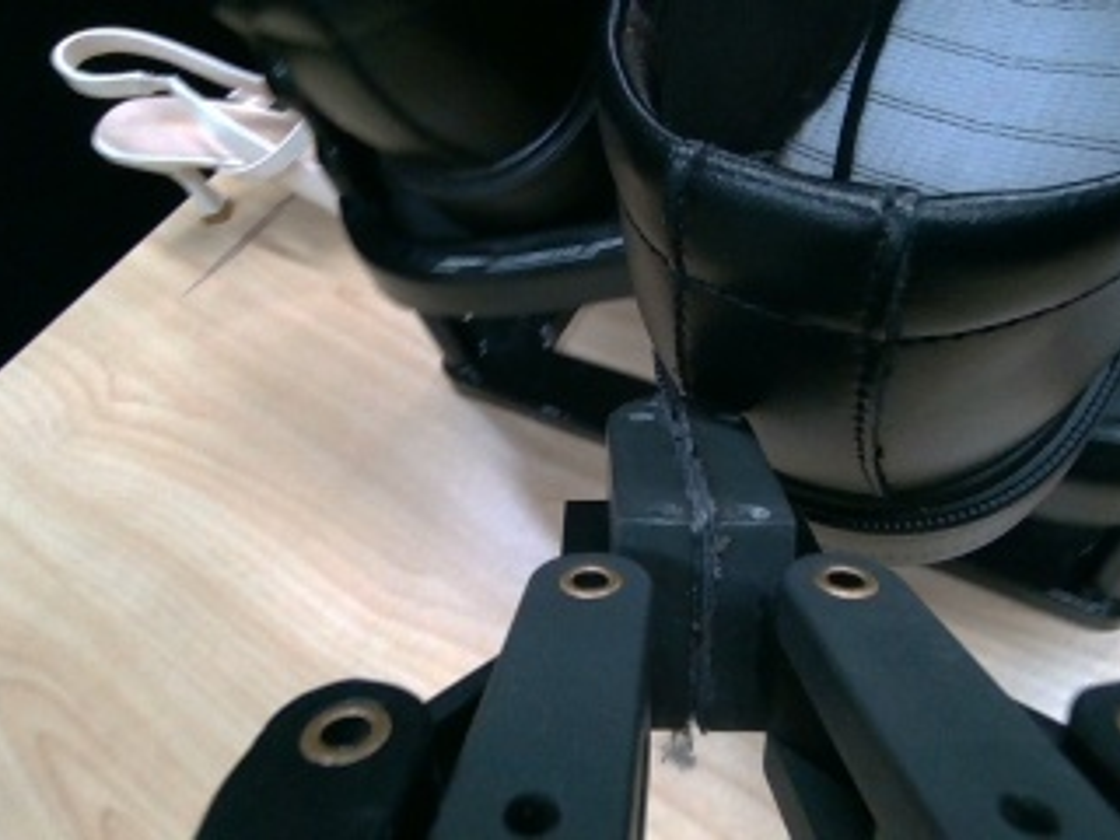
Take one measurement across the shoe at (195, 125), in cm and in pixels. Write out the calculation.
Physical size ≈ 6.4 cm
Endpoints: (168, 174), (229, 68)
Size in pixels = √((229 − 168)² + (174 − 68)²) = 122 px
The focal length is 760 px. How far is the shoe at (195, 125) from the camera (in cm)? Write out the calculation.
Depth = focal length × physical size ÷ size in pixels = 760 × 6.4 ÷ 122 = 39.9 cm
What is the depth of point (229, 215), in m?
0.451
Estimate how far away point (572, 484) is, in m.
0.296
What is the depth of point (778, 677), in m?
0.080
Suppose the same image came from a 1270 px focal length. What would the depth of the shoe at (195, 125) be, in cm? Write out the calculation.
Depth = focal length × physical size ÷ size in pixels = 1270 × 6.4 ÷ 122 = 66.6 cm
